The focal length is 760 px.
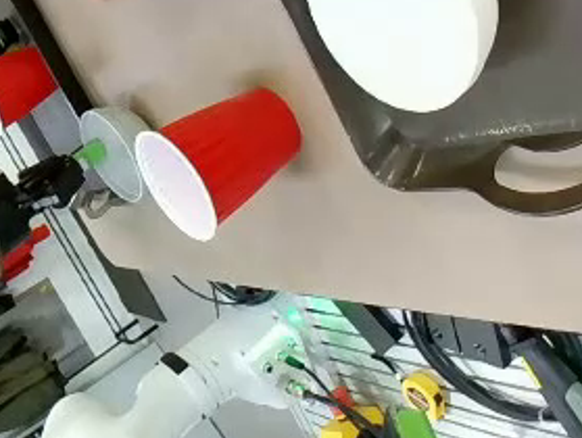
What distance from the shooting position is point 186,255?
953mm

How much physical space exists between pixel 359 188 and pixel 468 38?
0.834ft

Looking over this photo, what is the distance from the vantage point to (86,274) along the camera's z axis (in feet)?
13.03

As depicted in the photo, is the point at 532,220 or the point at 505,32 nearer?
the point at 505,32

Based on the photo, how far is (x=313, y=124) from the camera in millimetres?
585

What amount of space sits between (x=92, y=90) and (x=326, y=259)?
395 millimetres

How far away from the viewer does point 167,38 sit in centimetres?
68.0

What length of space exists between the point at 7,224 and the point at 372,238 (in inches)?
15.69

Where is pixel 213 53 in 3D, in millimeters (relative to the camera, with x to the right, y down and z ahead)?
(-64, -142, 634)

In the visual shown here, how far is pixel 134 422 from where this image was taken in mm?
1043

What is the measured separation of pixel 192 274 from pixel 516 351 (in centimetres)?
43.1

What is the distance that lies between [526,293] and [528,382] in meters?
0.33

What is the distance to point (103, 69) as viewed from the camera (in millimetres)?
829

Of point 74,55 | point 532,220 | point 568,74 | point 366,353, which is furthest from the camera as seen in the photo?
point 366,353

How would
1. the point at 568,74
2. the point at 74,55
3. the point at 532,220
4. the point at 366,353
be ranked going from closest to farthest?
the point at 568,74
the point at 532,220
the point at 74,55
the point at 366,353

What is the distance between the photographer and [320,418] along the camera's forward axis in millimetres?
1178

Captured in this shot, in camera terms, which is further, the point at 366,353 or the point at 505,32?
the point at 366,353

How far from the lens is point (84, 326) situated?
4.00 m

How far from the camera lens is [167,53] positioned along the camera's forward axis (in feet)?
2.29

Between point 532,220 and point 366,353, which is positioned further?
point 366,353

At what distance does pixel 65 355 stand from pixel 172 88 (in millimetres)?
3516

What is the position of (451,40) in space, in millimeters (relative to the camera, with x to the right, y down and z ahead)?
(78, -84, 350)

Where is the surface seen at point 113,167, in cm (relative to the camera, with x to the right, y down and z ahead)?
(-20.7, -6.0, 86.9)
